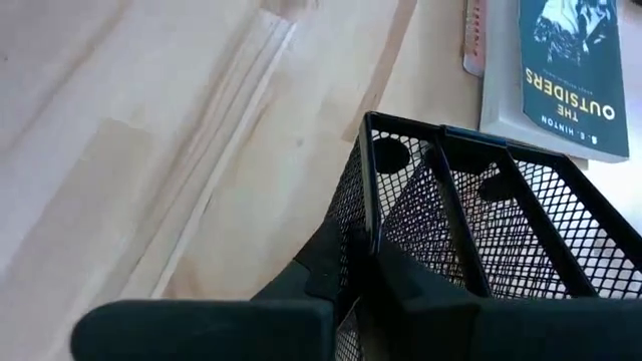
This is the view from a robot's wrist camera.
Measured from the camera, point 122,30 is 242 mm away.
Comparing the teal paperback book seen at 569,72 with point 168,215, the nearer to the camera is point 168,215.
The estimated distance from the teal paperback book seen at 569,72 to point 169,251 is 354 mm.
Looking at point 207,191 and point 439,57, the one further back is point 439,57.
